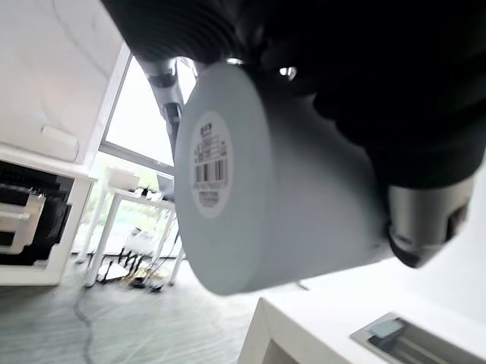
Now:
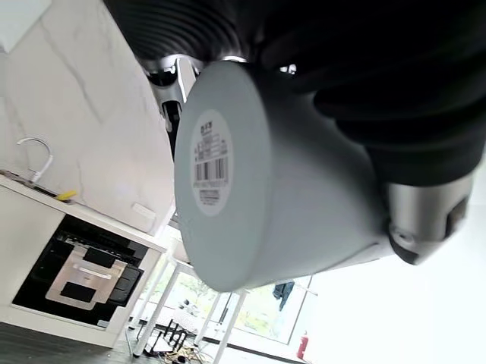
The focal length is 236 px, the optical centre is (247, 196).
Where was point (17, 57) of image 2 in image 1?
out of view
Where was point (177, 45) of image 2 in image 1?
on the gripper
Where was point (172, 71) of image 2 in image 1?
on the gripper
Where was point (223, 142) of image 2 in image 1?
moved
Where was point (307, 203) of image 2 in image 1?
moved
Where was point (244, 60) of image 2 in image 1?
moved
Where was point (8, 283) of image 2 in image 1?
out of view
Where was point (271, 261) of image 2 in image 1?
moved
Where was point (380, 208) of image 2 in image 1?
on the gripper
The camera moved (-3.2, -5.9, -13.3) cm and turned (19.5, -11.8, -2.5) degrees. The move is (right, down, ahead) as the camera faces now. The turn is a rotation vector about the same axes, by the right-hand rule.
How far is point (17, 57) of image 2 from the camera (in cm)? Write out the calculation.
Same point in image 1: out of view, so can't triangulate
Depth ≈ 116.5 cm
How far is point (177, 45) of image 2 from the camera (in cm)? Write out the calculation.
Same point in image 1: it moves with the camera, so can't triangulate
Depth ≈ 7.2 cm
